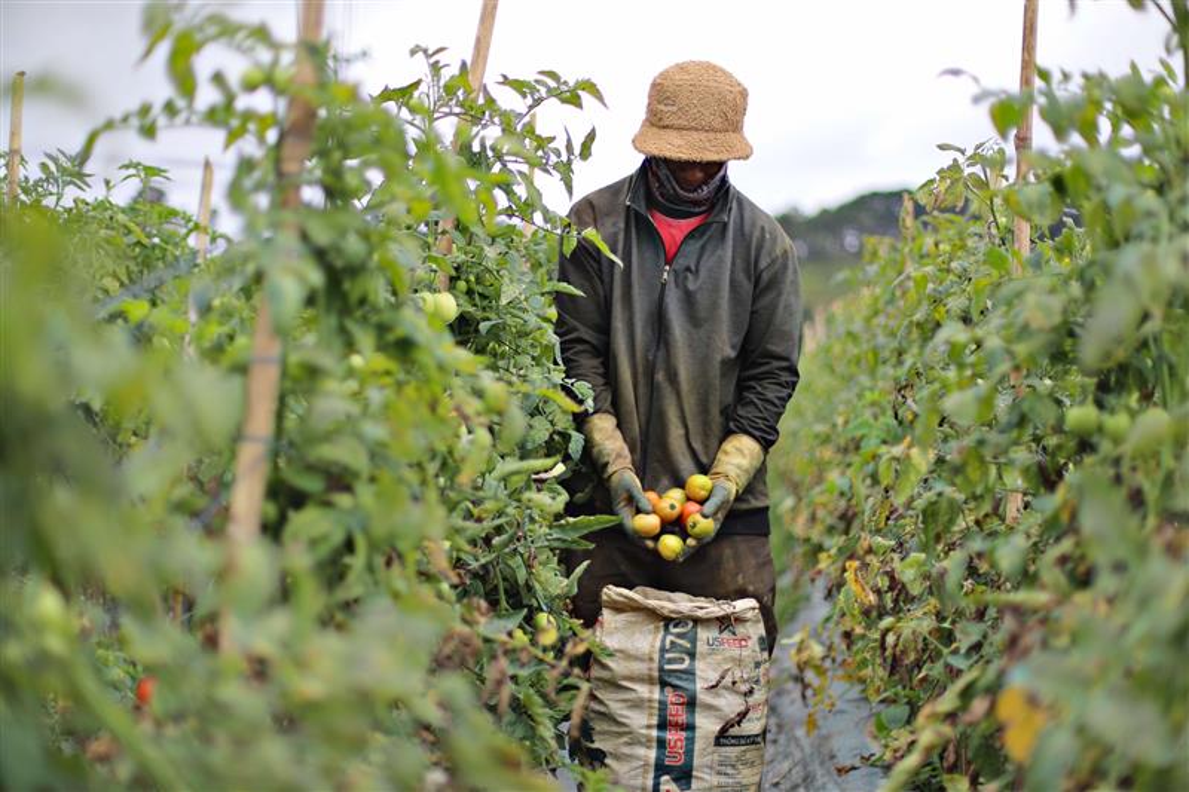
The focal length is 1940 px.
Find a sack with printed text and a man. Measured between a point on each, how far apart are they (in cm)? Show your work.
Sack with printed text: pixel (678, 691), depth ~ 393.4 cm
Man: pixel (682, 346), depth ~ 414.4 cm
Difference in the image plane ~ 70.5 cm
Depth difference = 414.4 - 393.4 = 21.0 cm
Total distance = sqrt(difference in the image plane**2 + depth difference**2) = sqrt(70.5**2 + 21.0**2) = 73.6 cm
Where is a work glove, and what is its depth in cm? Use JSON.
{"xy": [616, 470], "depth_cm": 406.4}
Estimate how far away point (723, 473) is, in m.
4.082
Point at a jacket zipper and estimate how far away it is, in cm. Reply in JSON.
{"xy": [657, 345], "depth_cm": 416.6}
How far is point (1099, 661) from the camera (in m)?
2.539
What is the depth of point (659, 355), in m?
4.159
